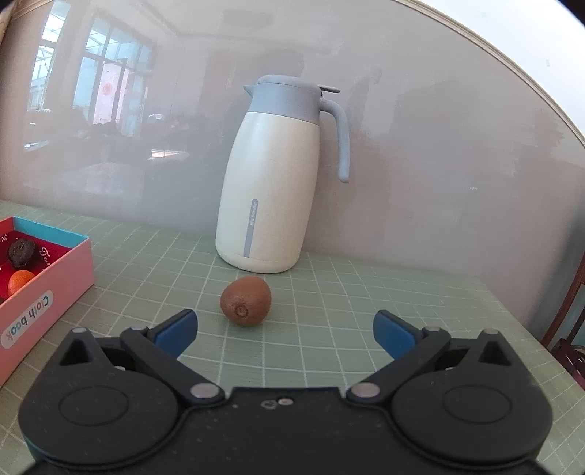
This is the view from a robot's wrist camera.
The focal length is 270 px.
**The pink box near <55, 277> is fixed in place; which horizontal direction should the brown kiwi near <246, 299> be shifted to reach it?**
left

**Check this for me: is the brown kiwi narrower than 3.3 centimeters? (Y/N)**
N

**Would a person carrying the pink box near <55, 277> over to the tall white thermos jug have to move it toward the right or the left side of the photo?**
right

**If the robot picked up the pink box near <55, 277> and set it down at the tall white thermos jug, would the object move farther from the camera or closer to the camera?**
farther

